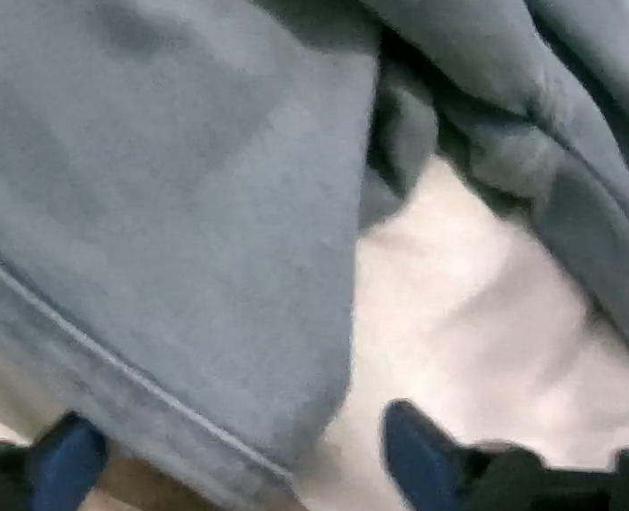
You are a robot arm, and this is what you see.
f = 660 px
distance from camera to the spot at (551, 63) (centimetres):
22
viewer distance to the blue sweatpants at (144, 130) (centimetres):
14
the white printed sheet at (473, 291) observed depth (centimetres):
21
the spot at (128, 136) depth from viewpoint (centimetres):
14
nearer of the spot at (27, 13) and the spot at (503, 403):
spot at (27, 13)
